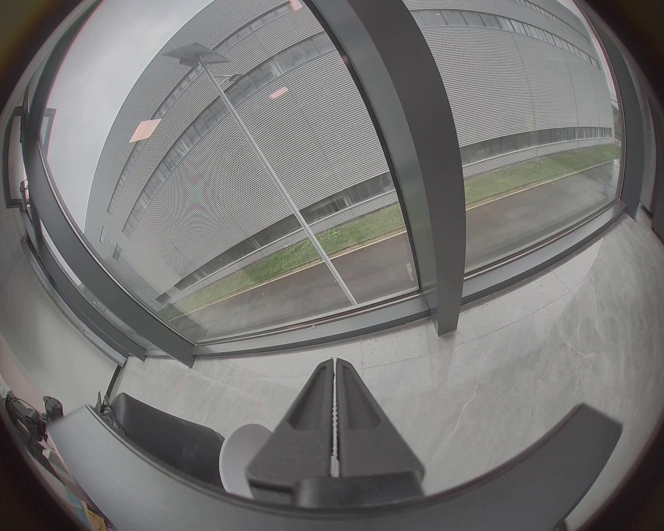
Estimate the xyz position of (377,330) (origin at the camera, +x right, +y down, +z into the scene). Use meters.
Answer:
(0.165, 0.230, 0.606)

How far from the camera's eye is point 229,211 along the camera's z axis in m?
0.429

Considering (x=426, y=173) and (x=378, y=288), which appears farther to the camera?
(x=378, y=288)

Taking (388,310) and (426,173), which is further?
(388,310)

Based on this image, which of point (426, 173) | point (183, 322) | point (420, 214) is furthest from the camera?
point (183, 322)

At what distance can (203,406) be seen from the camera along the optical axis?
0.657 metres

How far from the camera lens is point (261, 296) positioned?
64.5 cm

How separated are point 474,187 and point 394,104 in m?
0.345

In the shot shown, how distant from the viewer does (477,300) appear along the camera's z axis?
50.0 cm

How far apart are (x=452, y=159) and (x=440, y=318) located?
395mm

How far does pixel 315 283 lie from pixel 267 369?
1.519 ft

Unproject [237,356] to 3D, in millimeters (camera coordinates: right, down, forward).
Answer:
(-493, 478, 820)

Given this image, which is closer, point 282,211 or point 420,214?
point 420,214

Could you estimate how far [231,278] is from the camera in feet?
1.939

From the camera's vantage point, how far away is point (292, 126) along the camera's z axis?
305 millimetres

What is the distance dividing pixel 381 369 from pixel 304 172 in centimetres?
59.5

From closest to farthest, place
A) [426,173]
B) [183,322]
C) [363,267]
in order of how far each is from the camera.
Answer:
[426,173] → [363,267] → [183,322]

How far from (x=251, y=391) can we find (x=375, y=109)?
3.282 feet

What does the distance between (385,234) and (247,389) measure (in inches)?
32.76

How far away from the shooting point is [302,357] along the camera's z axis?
66.7 centimetres

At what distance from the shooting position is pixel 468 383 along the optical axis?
35.9 cm

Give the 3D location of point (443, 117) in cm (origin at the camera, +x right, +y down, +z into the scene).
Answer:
(13.8, -18.3, 15.7)

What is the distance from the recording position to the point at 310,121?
299 mm
